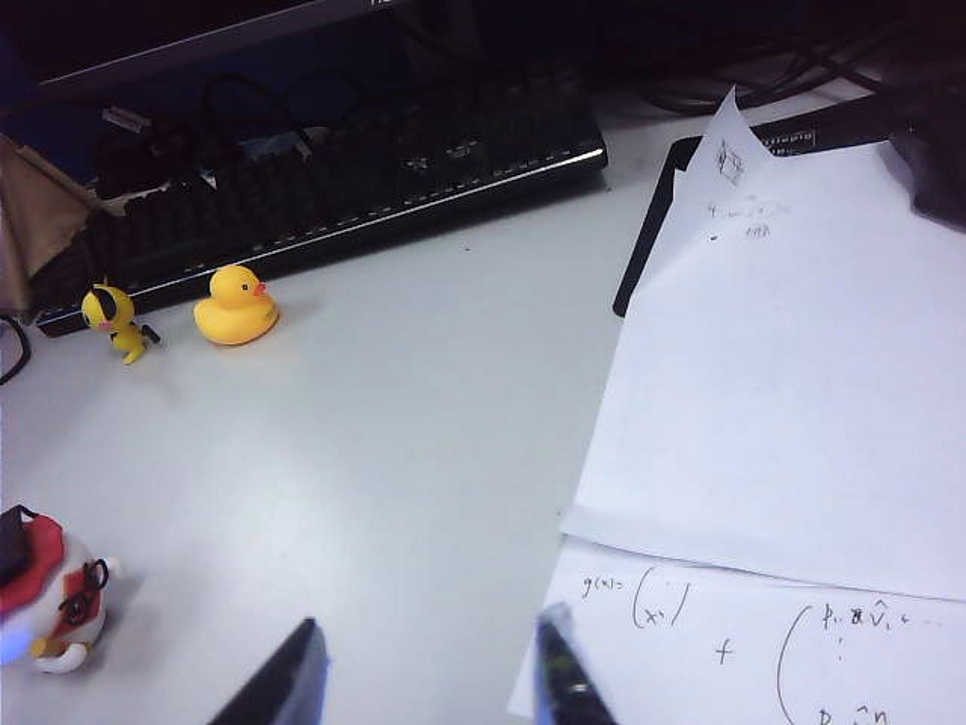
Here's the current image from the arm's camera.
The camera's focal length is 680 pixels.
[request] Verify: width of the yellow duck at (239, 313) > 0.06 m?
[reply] no
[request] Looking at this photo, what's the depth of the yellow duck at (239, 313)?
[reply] 16.7 in
